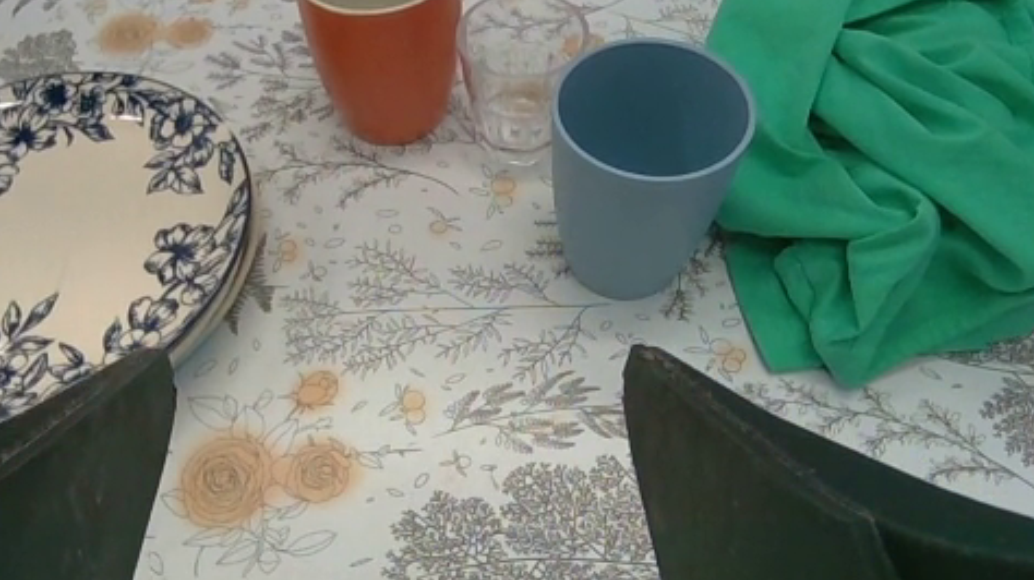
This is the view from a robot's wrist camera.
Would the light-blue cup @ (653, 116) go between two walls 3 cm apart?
no
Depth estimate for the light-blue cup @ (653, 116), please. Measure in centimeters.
38 cm
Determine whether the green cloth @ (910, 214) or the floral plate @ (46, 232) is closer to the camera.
the green cloth
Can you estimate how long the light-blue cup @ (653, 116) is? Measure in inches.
4 in
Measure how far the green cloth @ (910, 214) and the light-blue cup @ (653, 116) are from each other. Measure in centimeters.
11 cm
